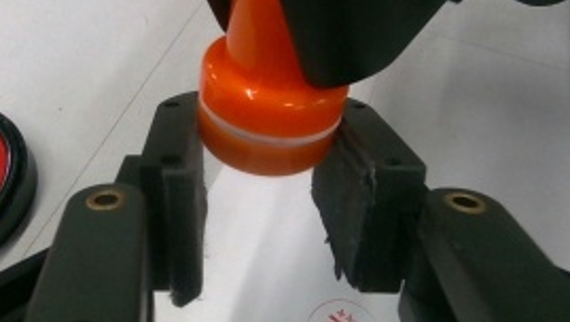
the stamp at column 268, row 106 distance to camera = 78 mm
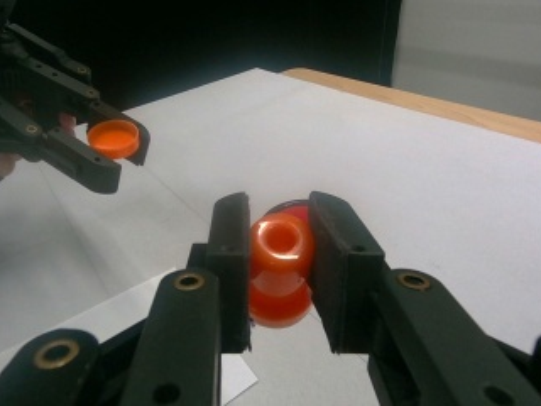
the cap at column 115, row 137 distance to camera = 192 mm
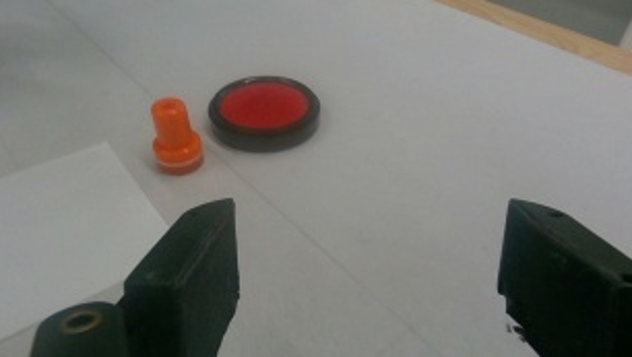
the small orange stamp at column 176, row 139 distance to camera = 240 mm
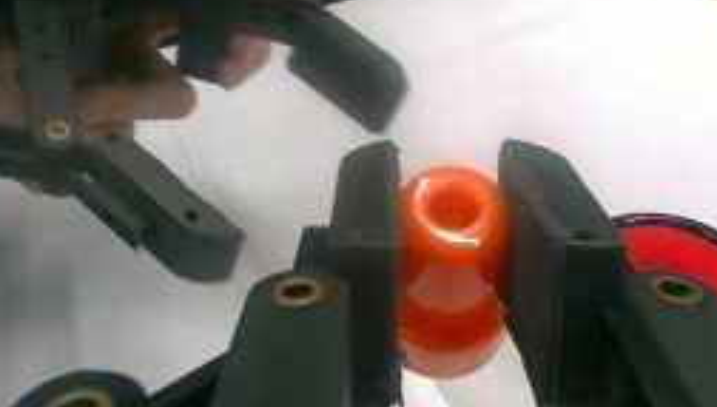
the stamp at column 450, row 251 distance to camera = 91 mm
